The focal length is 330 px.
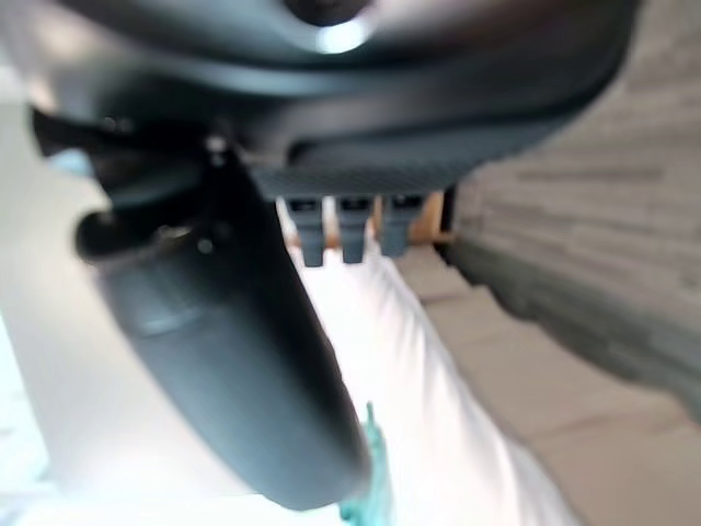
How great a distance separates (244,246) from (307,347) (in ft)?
0.09

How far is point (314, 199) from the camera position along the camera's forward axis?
0.14 m

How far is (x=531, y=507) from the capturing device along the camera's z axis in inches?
14.64

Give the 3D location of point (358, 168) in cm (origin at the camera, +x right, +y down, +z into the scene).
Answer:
(0.2, -2.4, 7.3)

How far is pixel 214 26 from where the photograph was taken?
43mm

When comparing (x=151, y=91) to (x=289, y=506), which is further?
(x=289, y=506)

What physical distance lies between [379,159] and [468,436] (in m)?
0.54

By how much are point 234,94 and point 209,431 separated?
6.6 centimetres

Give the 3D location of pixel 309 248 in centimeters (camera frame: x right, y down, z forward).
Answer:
(-2.0, -1.4, 17.0)

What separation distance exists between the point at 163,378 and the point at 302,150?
0.167 ft

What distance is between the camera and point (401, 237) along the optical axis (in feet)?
0.57

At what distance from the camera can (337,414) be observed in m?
0.08

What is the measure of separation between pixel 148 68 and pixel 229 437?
70 mm

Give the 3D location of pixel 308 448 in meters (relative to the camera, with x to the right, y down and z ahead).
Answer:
(-0.010, 0.041, 0.079)

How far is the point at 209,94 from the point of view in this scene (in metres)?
0.05

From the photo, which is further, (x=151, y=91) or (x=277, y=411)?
(x=277, y=411)

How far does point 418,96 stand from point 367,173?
3.6 centimetres

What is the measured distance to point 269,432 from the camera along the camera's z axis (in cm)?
7.3

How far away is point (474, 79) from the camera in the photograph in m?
0.05

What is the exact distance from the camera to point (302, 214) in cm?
14.7

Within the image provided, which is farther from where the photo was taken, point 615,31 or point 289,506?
point 289,506
